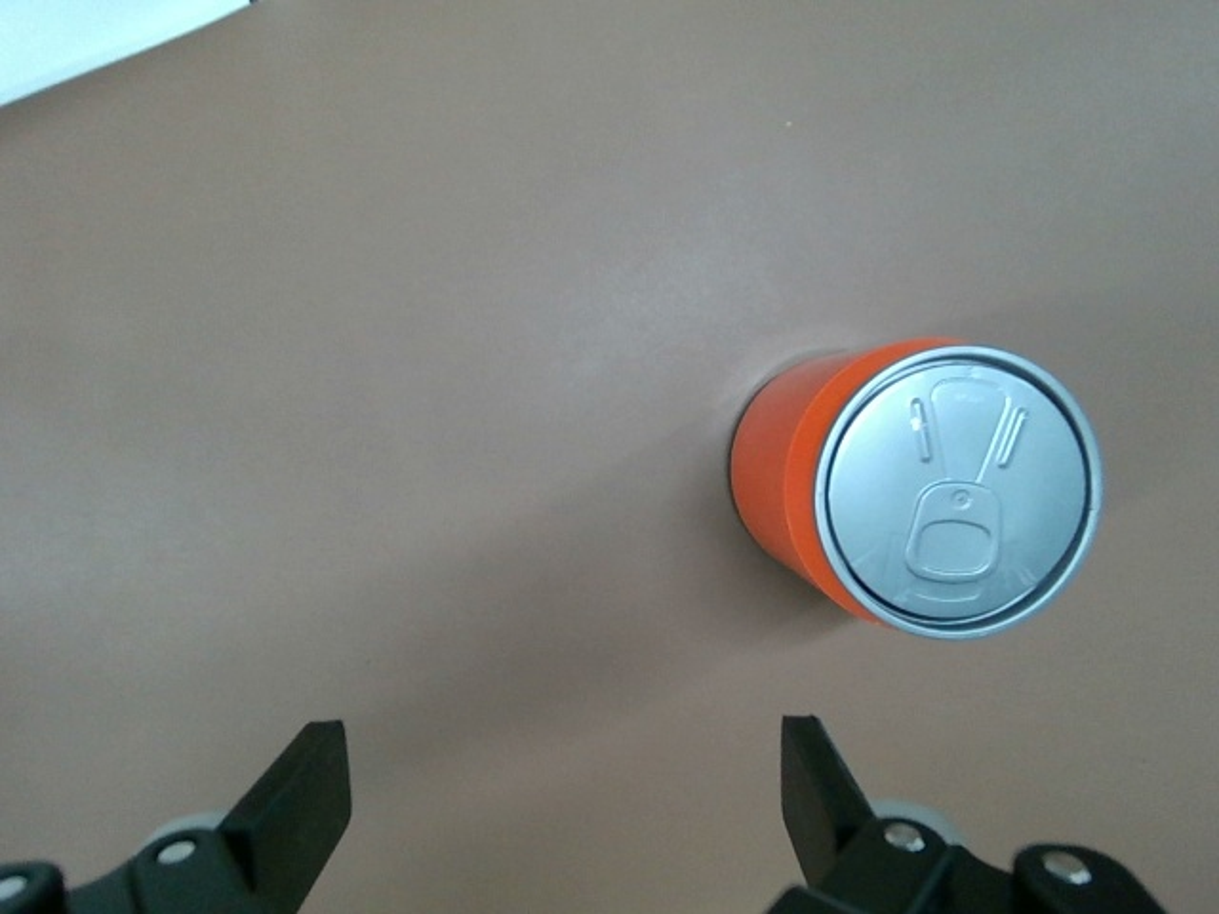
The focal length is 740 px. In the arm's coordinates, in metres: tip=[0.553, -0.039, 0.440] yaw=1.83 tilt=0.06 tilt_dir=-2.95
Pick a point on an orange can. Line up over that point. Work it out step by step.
Orange can: at (915, 486)
Spot straight below the gripper: (594, 500)
Error right in the image ~ 0.183 m
Error up in the image ~ 0.028 m
Image right, in the arm's axes = (cos(yaw), sin(yaw)) = (cos(1.83), sin(1.83)) = (-0.256, 0.967)
Image up, in the arm's axes = (-sin(yaw), cos(yaw)) = (-0.967, -0.256)
Move = error right * image right + error up * image up = 0.183 * (-0.256, 0.967) + 0.028 * (-0.967, -0.256) = (-0.074, 0.170) m
New position = tip + move = (0.553, -0.039) + (-0.074, 0.170) = (0.479, 0.131) m
Distance to move = sqrt((-0.074)**2 + 0.170**2) = 0.185 m
Lined up to begin with (within 0.02 m)? 0.185 >= 0.02, so no
